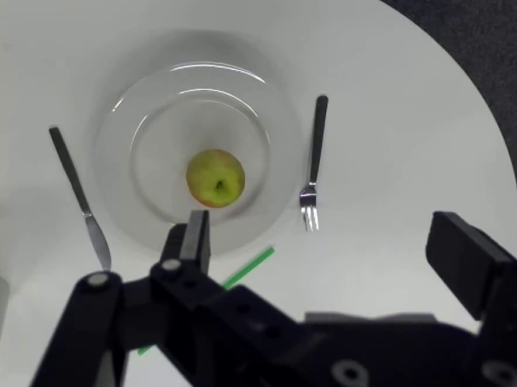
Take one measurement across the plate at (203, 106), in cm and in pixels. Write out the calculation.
Actual span ≈ 24.9 cm
Edges: (96, 148), (301, 167)
Span in pixels = sqrt((301 - 96)^2 + (167 - 148)^2) = 206 px
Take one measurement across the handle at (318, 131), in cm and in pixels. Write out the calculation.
Actual span ≈ 11.7 cm
Edges: (311, 184), (323, 95)
Span in pixels = sqrt((323 - 311)^2 + (184 - 95)^2) = 90 px
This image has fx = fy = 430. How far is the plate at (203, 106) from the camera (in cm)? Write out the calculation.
Depth = focal length * actual span / span in pixels = 430 * 24.9 / 206 = 52.0 cm
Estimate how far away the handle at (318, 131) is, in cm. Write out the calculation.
Depth = focal length * actual span / span in pixels = 430 * 11.7 / 90 = 55.9 cm
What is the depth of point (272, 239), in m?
0.59
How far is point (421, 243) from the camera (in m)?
0.66
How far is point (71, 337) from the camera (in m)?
0.09
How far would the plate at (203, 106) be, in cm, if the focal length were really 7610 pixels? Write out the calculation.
Depth = focal length * actual span / span in pixels = 7610 * 24.9 / 206 = 919.8 cm
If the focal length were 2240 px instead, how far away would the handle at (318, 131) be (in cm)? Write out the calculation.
Depth = focal length * actual span / span in pixels = 2240 * 11.7 / 90 = 291.2 cm
